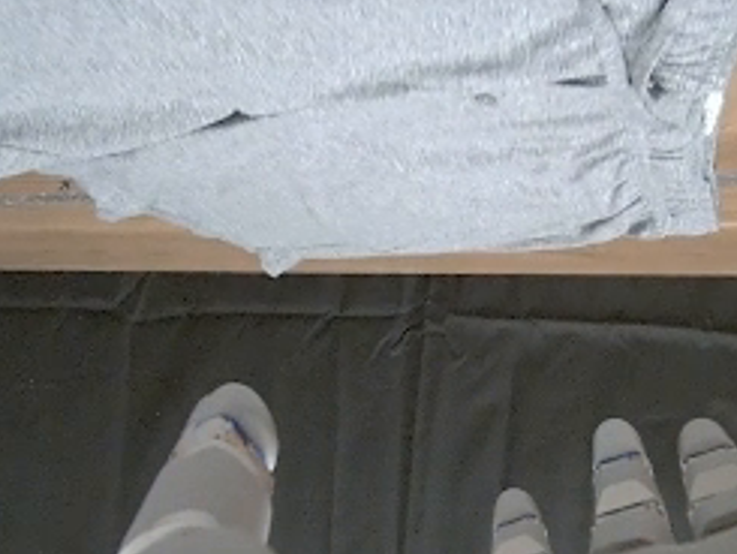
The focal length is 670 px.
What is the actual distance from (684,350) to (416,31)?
491mm

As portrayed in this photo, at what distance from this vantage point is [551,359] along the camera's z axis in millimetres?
708

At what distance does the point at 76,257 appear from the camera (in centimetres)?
86.0

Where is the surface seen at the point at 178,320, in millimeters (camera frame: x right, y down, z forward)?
(-236, 57, 875)

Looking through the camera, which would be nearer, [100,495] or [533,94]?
[533,94]

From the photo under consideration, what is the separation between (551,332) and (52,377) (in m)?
0.66

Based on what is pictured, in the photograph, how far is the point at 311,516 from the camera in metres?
0.76

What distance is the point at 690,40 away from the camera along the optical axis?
0.29 m

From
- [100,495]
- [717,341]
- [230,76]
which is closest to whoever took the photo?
[230,76]

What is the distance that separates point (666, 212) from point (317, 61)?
272 mm

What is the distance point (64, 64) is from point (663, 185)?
1.186ft

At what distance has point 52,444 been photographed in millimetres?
904

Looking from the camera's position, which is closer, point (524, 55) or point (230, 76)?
point (524, 55)

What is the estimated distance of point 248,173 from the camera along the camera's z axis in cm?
49.7

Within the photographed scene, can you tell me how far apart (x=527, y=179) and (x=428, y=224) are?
132 mm

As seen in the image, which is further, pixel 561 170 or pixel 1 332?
pixel 1 332

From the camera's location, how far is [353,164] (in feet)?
1.53

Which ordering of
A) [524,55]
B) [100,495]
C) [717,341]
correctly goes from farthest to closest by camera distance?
[100,495], [717,341], [524,55]

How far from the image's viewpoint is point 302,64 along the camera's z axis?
0.37 meters

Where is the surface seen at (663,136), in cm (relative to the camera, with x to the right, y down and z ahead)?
(16.7, -7.0, 37.8)

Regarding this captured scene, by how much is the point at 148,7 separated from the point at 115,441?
651mm

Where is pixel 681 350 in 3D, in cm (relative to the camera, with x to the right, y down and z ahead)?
(32.9, 7.1, 66.9)

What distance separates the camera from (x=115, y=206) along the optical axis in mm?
583
